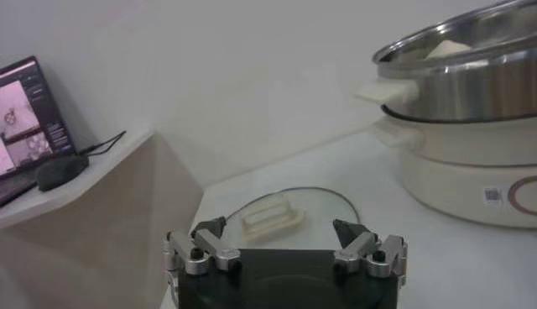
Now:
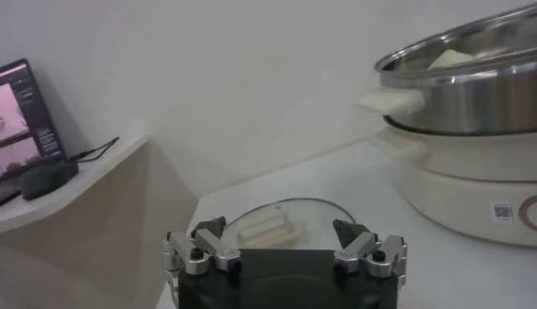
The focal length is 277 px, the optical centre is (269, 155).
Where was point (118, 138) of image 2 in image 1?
[125, 131]
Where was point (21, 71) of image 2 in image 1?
[30, 68]
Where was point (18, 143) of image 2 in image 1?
[29, 138]
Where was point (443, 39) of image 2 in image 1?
[439, 29]
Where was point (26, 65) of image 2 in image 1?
[35, 62]
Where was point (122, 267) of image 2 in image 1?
[132, 256]
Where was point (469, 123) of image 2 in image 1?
[462, 110]
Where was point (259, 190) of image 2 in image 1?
[263, 180]
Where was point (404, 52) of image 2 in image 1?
[401, 43]
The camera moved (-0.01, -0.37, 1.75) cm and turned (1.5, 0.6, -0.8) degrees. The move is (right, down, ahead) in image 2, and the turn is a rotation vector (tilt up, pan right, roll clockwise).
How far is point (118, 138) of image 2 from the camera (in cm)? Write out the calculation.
In image 1: (125, 131)
Lens distortion: small
Without the rotation = (125, 131) rotated by (-1.5, -0.6, 0.8) degrees = (122, 136)
Parallax in x = 122 − 118 = 4 px, too small to triangulate
Estimated depth ≈ 69.0 cm
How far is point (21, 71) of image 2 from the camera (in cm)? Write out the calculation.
In image 1: (30, 68)
Lens distortion: small
Without the rotation = (30, 68) rotated by (-1.5, -0.6, 0.8) degrees = (28, 72)
Parallax in x = 28 − 21 = 7 px, too small to triangulate
Estimated depth ≈ 60.9 cm
